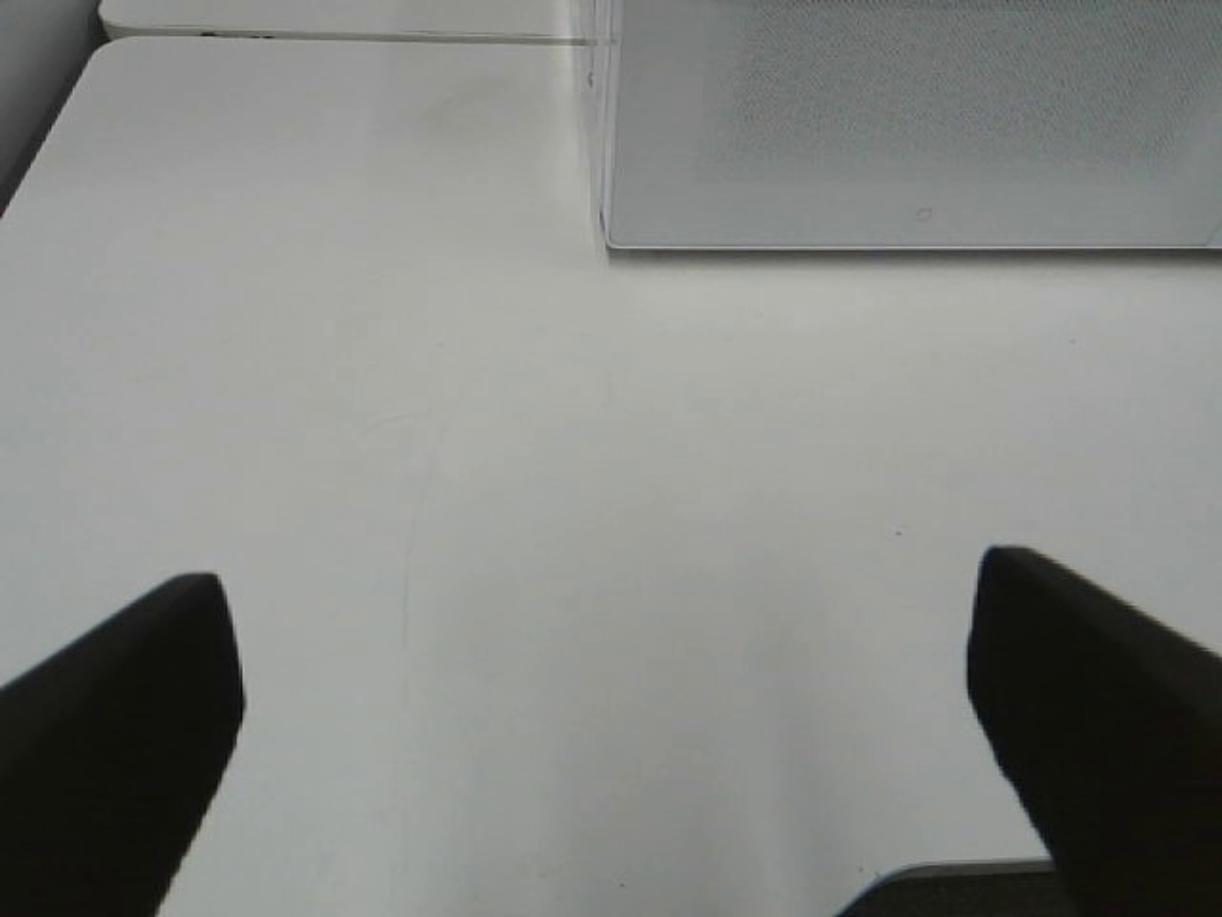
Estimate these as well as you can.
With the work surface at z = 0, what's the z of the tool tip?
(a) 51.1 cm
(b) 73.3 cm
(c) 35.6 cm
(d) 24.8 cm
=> d
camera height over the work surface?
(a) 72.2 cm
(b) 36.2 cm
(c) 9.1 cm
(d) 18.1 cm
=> b
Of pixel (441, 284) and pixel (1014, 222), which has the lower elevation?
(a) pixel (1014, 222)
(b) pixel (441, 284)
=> b
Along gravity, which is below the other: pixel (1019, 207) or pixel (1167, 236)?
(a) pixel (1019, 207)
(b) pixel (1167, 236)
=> b
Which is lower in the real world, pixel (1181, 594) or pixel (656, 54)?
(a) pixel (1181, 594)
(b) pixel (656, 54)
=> a
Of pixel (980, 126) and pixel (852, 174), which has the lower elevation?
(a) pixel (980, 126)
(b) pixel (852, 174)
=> b
